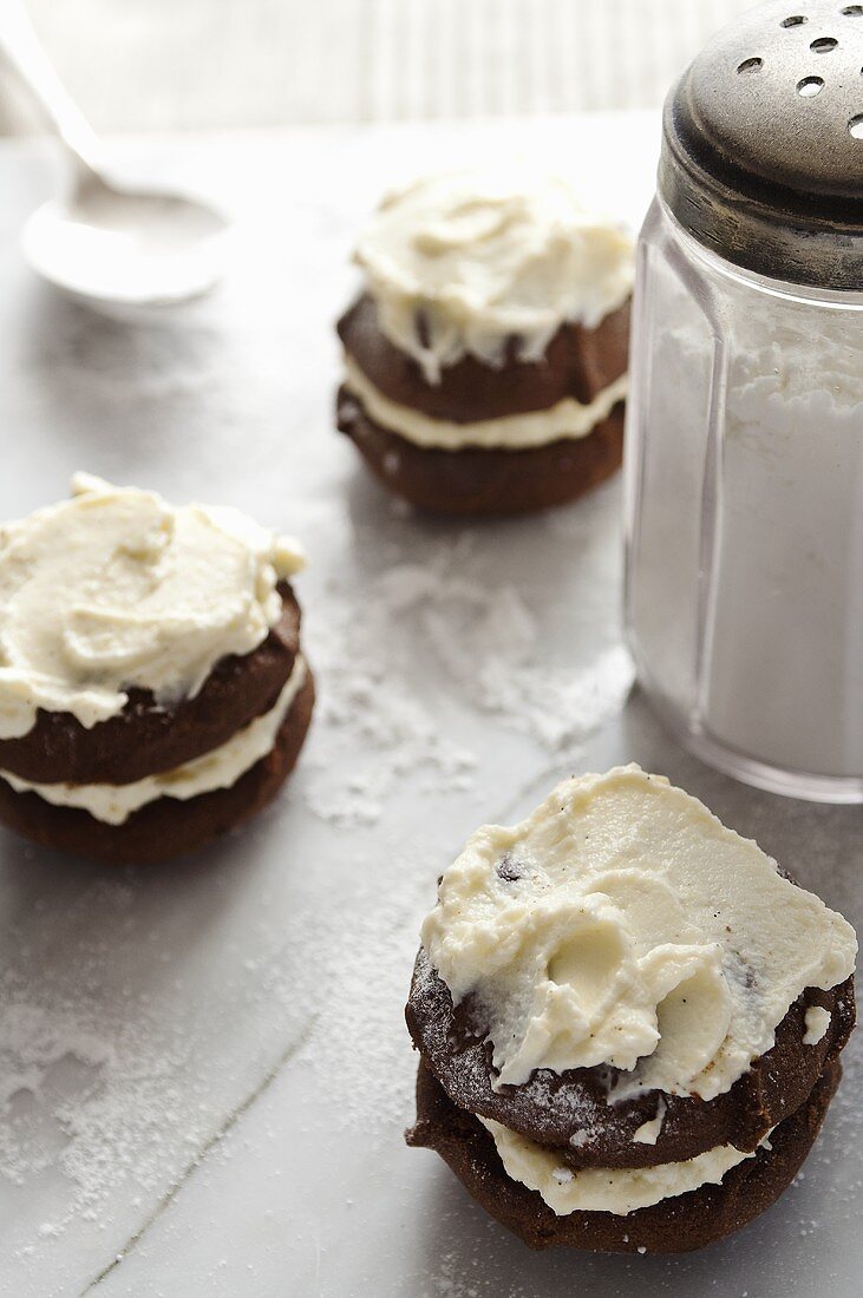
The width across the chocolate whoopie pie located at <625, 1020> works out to 52 mm.
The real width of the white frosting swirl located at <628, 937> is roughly 50 mm.
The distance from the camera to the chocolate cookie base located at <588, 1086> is 284 mm.
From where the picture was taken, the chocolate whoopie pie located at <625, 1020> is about 284 mm away.
